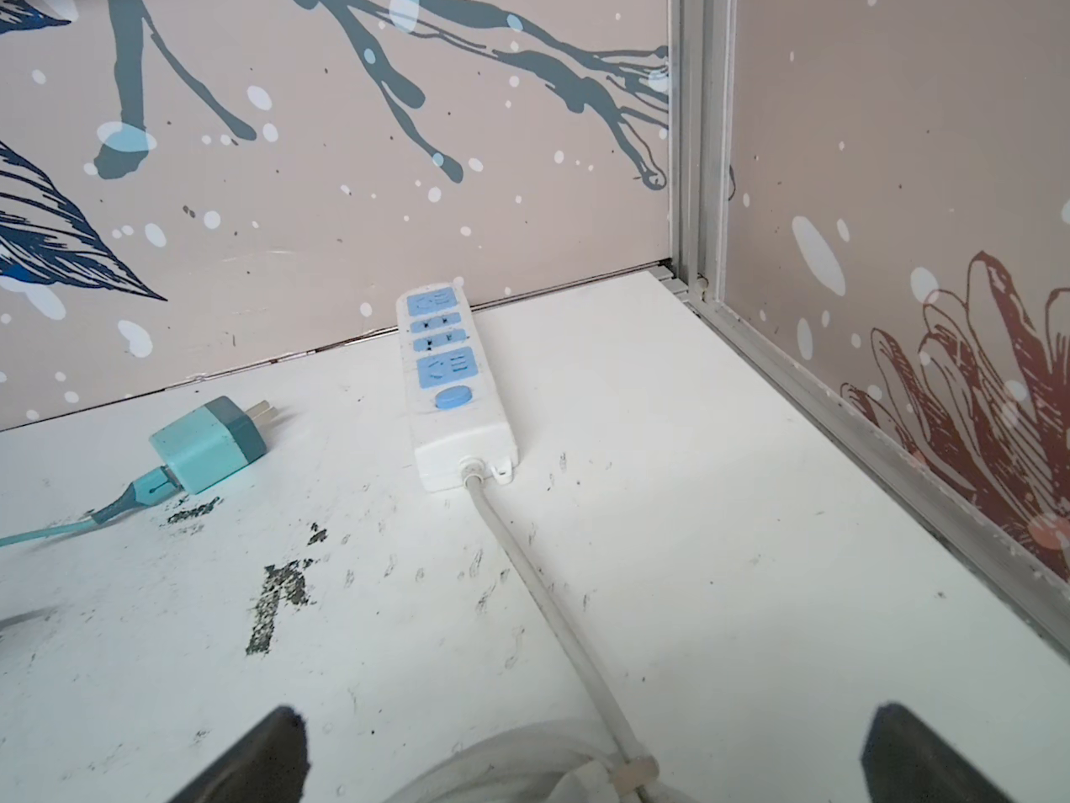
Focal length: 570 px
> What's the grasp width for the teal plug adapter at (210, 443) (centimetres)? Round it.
~4 cm
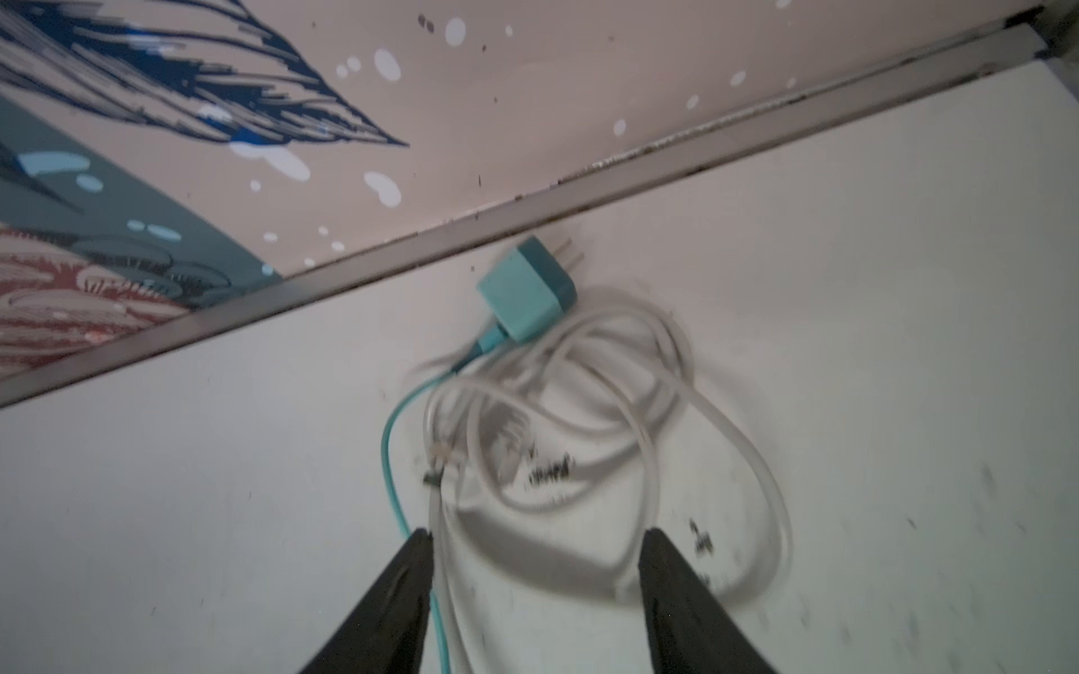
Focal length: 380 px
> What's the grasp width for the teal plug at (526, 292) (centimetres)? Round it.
~5 cm
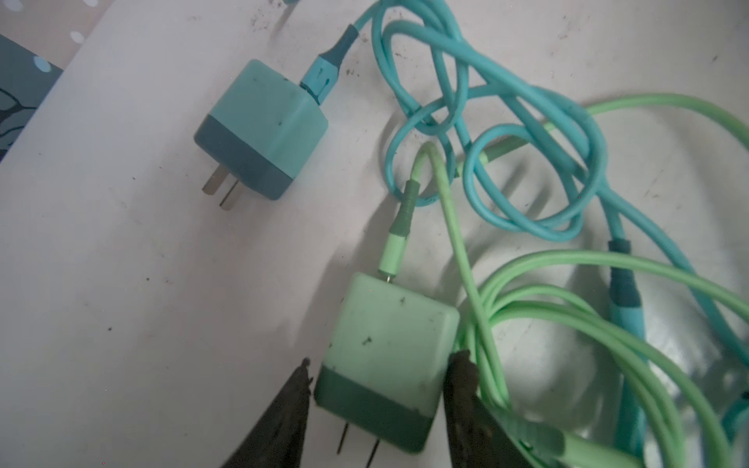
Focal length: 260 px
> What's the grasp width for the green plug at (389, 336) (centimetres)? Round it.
~4 cm
